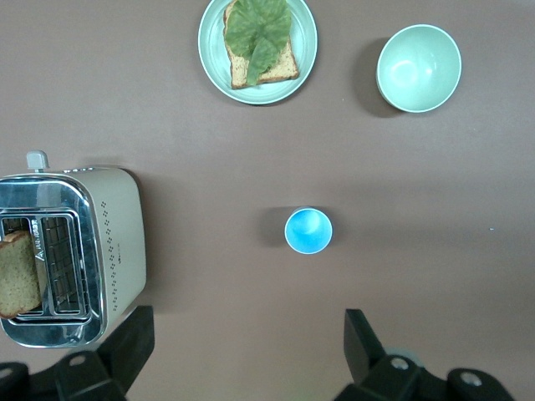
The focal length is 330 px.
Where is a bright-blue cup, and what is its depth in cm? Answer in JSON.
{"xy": [309, 229], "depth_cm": 60.2}
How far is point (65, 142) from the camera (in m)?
0.59
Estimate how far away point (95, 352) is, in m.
0.11
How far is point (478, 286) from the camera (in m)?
0.64
